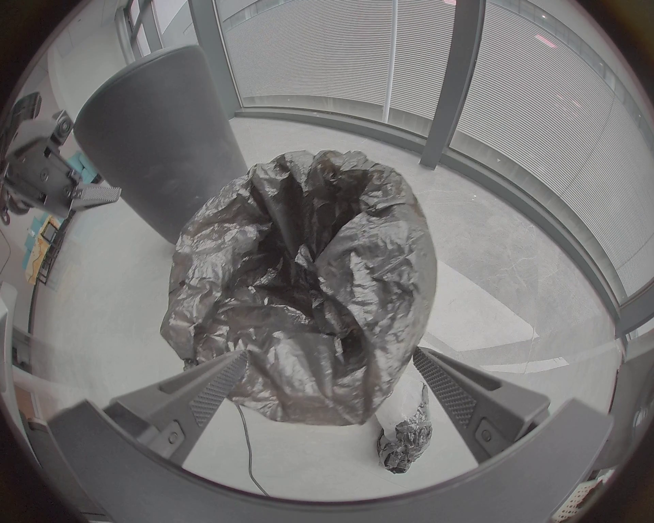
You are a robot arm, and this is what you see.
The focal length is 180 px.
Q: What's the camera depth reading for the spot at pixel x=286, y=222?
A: about 19.3 cm
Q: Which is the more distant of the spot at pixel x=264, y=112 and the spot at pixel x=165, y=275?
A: the spot at pixel x=264, y=112
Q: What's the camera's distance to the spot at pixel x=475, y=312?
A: about 31.0 cm
